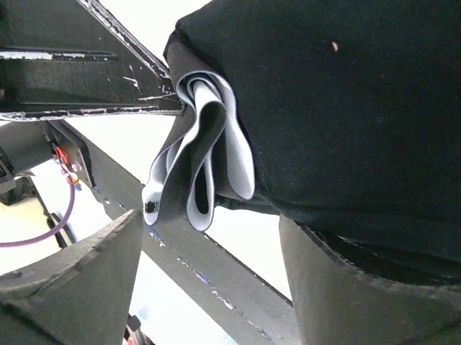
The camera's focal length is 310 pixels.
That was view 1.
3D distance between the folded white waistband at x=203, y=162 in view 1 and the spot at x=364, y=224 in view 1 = 6.6 cm.
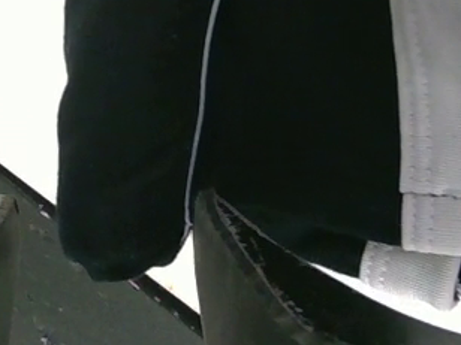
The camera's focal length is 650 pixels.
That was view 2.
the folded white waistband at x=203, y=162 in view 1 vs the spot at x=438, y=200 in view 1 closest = The spot at x=438, y=200 in view 1.
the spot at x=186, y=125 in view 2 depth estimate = 14.5 cm.
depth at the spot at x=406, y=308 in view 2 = 16.9 cm.
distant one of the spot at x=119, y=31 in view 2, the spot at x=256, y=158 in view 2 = The spot at x=256, y=158 in view 2.
